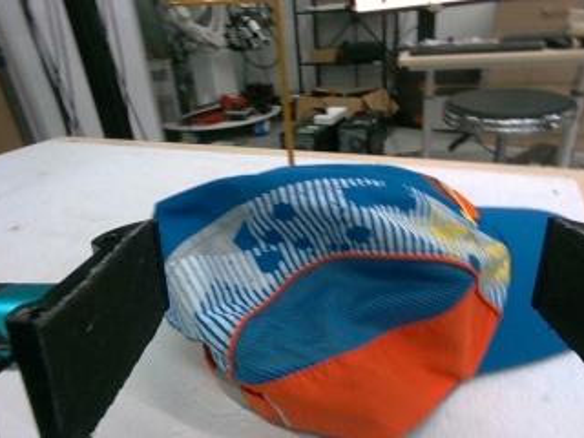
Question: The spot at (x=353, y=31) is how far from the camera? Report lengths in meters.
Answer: ~3.135 m

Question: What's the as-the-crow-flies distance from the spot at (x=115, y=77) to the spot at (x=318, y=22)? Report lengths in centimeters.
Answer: ~226.9 cm

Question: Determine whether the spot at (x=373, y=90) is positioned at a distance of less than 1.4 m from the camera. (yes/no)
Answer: No

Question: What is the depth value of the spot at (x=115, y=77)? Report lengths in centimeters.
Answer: ~138.7 cm

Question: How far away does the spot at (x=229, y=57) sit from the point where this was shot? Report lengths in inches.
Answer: ~121.2 in

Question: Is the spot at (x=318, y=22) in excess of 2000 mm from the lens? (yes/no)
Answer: Yes

